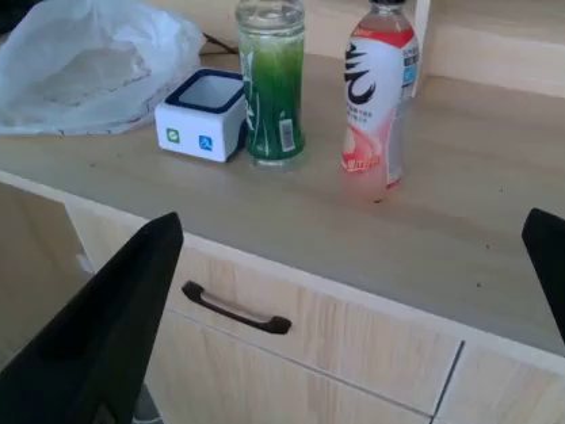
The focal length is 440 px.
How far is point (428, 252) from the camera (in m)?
0.43
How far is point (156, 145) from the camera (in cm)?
56.2
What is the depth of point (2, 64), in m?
0.60
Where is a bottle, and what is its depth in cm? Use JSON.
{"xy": [381, 75], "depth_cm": 37.7}
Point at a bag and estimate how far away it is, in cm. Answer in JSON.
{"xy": [95, 58], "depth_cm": 74.4}
